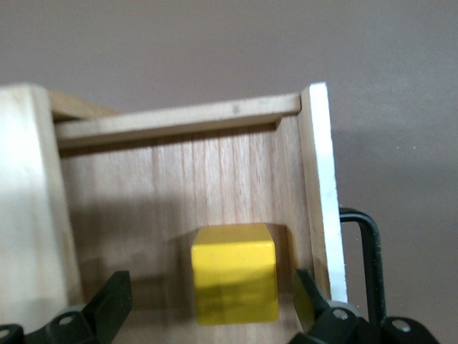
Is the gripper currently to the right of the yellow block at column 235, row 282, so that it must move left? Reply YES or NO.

NO

